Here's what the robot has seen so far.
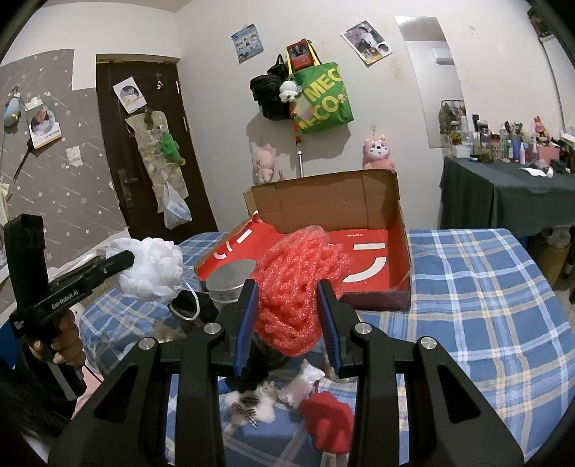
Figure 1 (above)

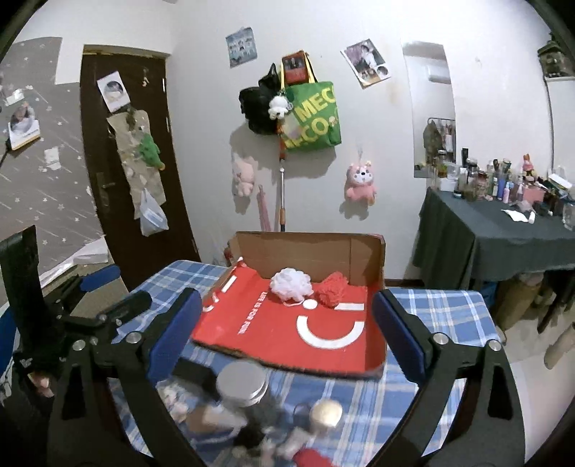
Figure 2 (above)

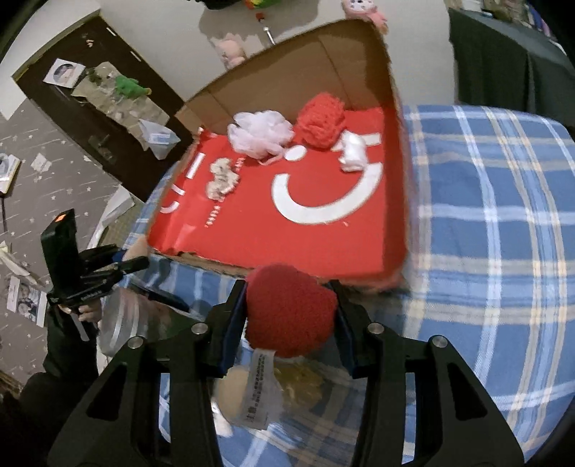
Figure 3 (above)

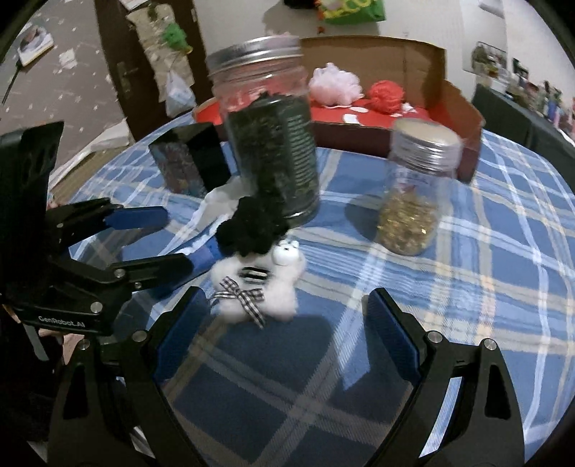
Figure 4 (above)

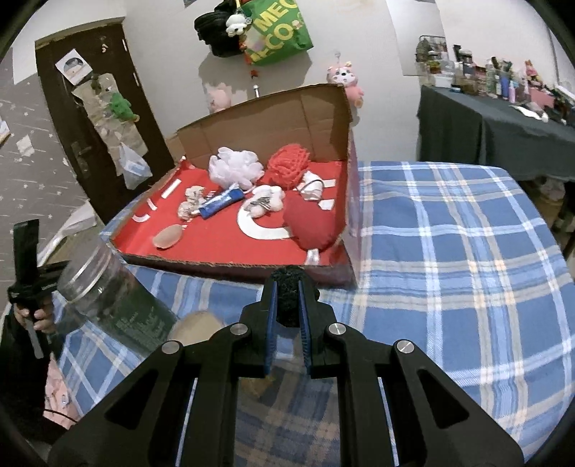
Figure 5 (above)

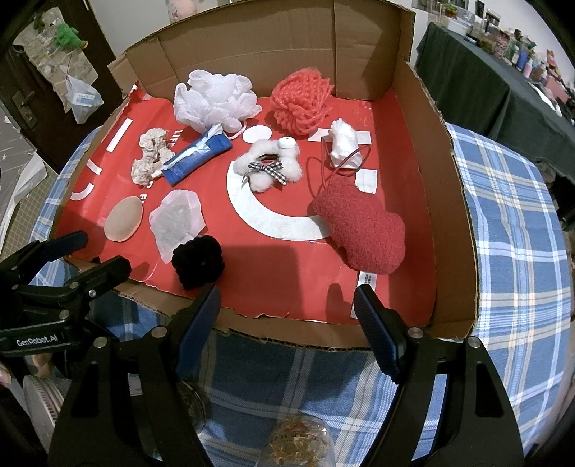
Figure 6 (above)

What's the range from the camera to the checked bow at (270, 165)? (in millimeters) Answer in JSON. {"value_mm": 176}
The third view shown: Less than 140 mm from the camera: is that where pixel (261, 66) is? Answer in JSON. {"value": false}
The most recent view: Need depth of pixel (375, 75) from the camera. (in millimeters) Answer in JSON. {"value_mm": 193}
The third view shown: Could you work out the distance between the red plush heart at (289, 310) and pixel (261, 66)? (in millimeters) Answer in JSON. {"value_mm": 317}
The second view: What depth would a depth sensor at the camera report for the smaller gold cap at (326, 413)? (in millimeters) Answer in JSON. {"value_mm": 186}
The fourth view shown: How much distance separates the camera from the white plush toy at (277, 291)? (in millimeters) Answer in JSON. {"value_mm": 115}
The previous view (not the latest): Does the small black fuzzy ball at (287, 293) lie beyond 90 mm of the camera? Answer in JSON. {"value": true}
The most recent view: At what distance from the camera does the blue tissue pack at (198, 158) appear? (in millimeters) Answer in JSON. {"value_mm": 200}
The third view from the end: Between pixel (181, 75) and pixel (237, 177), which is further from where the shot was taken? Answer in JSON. {"value": "pixel (181, 75)"}
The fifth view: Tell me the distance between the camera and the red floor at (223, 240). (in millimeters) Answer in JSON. {"value_mm": 282}
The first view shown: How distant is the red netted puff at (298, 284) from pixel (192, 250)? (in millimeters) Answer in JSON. {"value_mm": 600}
